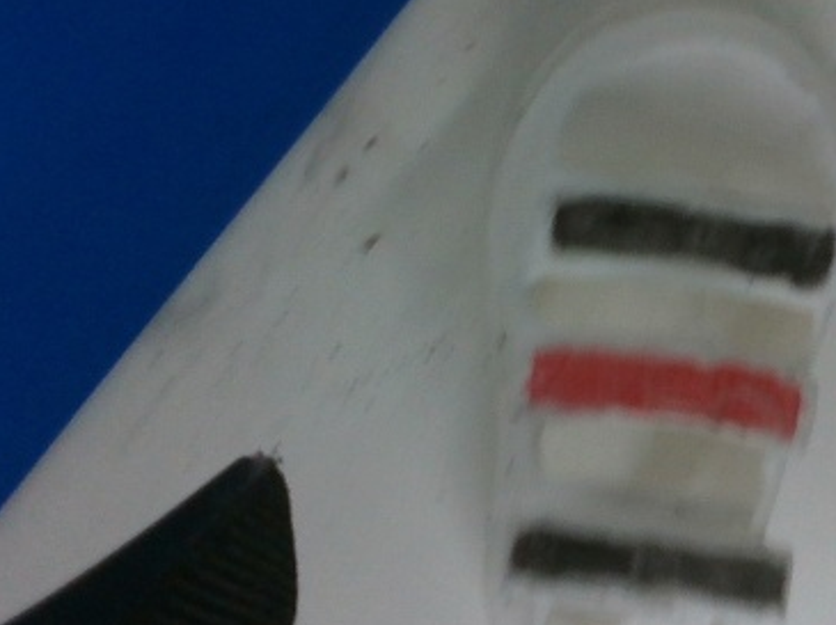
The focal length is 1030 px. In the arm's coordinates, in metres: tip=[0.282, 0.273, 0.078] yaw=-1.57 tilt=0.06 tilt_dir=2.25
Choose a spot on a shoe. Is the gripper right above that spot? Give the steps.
Shoe: pixel (665, 358)
Going straight down, the gripper lands at: (604, 414)
Gap right in the image ≈ 0.008 m
Gap up in the image ≈ 0.007 m
Image right, in the arm's axes = (cos(yaw), sin(yaw)) = (cos(-1.57), sin(-1.57)) = (0.001, -1.000)
Image up, in the arm's axes = (-sin(yaw), cos(yaw)) = (1.000, 0.001)
Move = gap right × image right + gap up × image up = 0.008 × (0.001, -1.000) + 0.007 × (1.000, 0.001) = (0.007, -0.008) m
New position = tip + move = (0.282, 0.273) + (0.007, -0.008) = (0.289, 0.265) m
Distance to move = √(0.007² + (-0.008)²) = 0.011 m
Lined up (within 0.02 m)? 0.011 < 0.02, so yes
